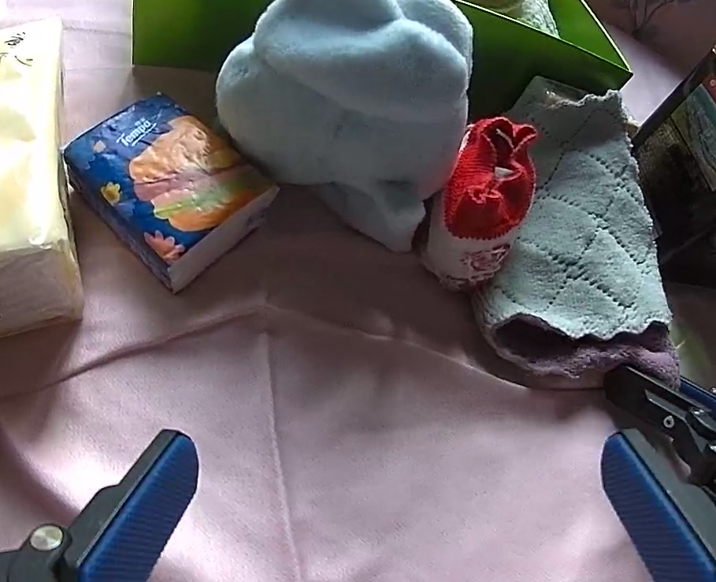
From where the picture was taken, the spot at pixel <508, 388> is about 18 cm away.
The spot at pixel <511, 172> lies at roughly 18 cm from the camera.
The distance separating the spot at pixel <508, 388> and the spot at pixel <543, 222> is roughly 8 cm.
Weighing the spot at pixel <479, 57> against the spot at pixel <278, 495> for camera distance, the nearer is the spot at pixel <278, 495>.
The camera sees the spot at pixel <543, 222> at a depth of 21 cm.
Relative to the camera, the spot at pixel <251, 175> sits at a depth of 17 cm.
